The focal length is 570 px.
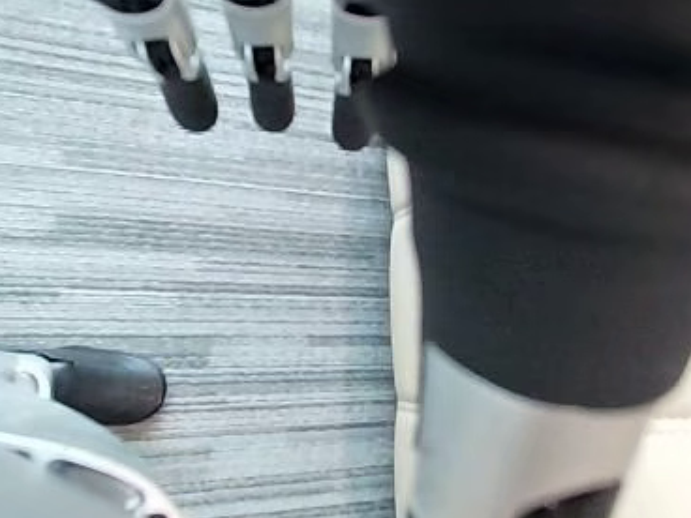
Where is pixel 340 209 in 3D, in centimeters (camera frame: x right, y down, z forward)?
(-0.7, -5.6, 62.6)

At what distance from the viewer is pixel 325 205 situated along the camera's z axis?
0.620m

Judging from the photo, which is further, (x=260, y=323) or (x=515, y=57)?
(x=260, y=323)

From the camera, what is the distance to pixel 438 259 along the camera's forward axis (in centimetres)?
6.4

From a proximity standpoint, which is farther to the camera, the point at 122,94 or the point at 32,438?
the point at 122,94

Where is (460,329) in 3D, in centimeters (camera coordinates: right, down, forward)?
(1.3, 0.8, 6.6)

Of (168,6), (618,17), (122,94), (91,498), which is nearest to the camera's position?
(618,17)

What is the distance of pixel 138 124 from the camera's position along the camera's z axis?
1.839 feet

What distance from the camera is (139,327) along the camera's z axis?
1.768 ft

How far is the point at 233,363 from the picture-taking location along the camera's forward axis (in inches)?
22.16

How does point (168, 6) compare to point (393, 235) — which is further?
point (393, 235)

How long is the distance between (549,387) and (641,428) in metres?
0.018

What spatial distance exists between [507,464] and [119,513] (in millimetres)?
131

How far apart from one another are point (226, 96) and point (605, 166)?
59.1cm

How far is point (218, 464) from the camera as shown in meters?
0.543

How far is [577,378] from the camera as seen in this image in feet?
0.205

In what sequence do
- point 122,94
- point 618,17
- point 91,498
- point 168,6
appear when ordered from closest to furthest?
point 618,17, point 168,6, point 91,498, point 122,94

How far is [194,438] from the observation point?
1.770 feet

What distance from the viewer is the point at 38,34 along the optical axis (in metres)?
0.539

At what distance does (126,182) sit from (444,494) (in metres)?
0.536

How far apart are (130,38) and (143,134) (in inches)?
18.14

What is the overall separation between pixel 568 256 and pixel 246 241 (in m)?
0.543

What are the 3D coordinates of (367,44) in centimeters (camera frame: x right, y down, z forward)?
(0.5, -5.0, 12.8)
